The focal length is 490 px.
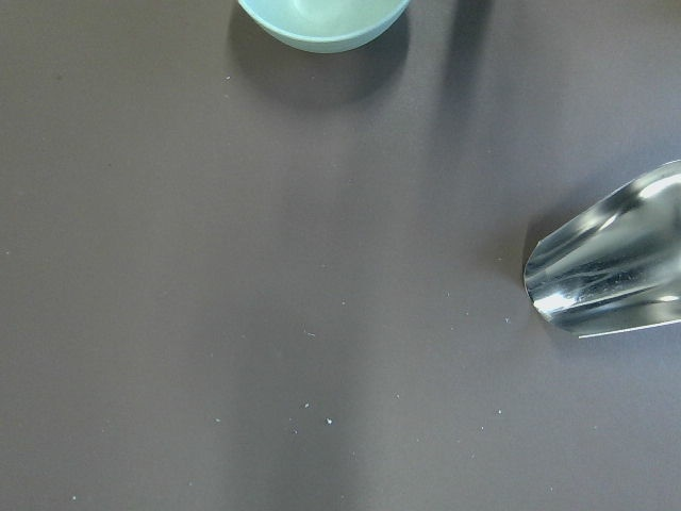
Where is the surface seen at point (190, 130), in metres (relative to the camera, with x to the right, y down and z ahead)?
(-0.112, -0.091, 0.364)

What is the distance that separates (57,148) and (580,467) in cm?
43.7

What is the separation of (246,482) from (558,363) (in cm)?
23.1

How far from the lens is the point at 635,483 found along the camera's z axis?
32.7 cm

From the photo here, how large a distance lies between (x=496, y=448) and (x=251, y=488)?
0.171 m

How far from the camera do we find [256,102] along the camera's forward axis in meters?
0.363

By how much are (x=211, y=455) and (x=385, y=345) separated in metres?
0.145

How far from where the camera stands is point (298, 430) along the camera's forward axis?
1.127 ft

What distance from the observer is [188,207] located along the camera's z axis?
0.360m

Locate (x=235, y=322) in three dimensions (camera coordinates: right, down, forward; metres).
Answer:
(-0.076, 0.049, 0.352)

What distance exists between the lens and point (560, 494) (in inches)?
12.97

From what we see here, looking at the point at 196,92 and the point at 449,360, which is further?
the point at 196,92

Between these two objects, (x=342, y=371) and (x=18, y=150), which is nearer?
(x=342, y=371)

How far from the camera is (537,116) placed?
0.349 meters

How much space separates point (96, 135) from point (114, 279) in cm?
10.9

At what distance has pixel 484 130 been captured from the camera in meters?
0.351

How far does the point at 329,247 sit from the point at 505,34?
20.0cm

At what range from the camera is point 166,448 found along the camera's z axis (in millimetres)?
348

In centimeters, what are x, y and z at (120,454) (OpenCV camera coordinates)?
(-15.7, 14.2, 35.0)

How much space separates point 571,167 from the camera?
0.345 meters
